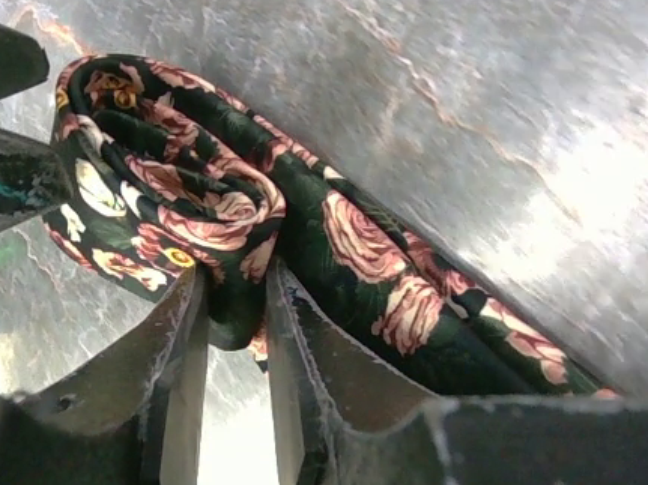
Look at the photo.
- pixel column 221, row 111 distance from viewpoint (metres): 0.156
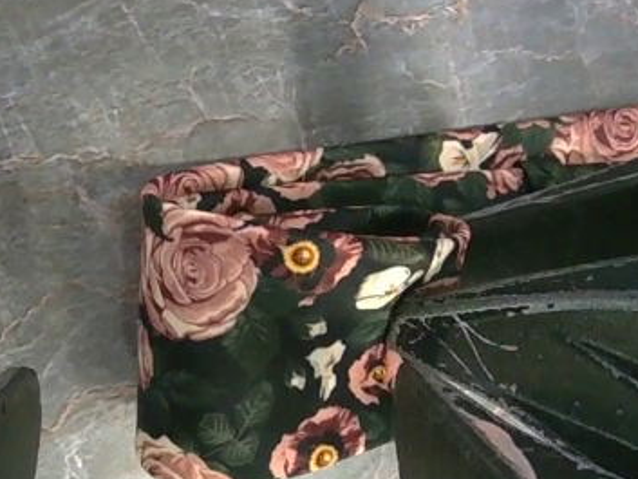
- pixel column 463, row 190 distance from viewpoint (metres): 0.200
